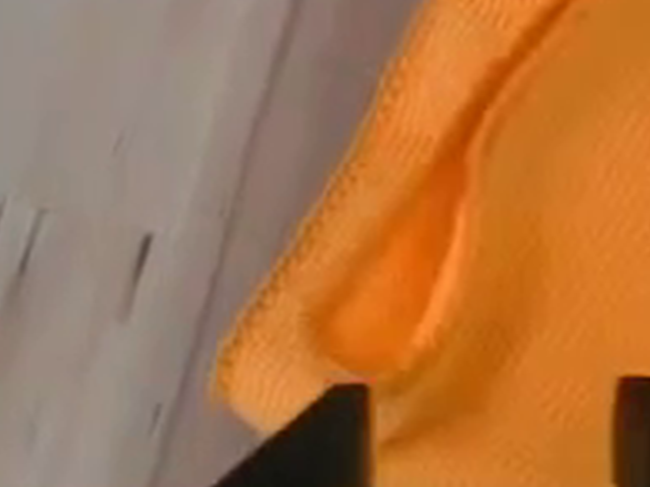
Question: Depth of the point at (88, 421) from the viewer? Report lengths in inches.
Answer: 7.9 inches

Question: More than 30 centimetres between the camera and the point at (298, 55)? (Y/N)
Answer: N

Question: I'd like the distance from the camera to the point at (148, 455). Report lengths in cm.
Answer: 19.3 centimetres

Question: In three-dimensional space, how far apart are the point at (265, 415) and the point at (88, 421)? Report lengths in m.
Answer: 0.041 metres

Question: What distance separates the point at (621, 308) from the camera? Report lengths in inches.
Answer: 6.4 inches

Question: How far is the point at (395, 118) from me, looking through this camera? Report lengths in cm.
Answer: 17.9 centimetres

